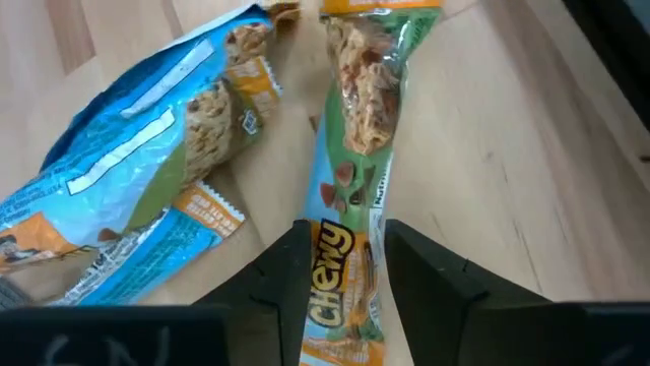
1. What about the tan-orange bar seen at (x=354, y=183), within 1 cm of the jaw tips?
Nope.
